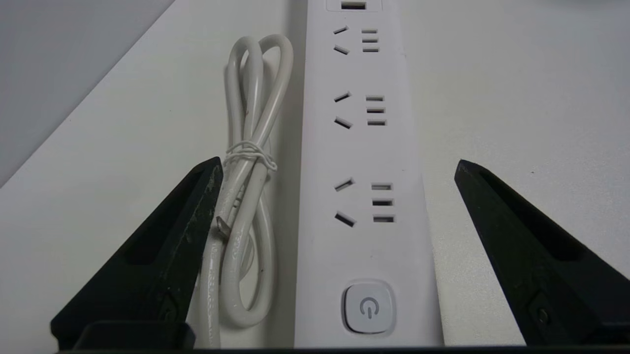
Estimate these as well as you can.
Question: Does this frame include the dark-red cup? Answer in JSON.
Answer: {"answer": false}

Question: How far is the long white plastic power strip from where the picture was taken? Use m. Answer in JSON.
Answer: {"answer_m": 0.125}

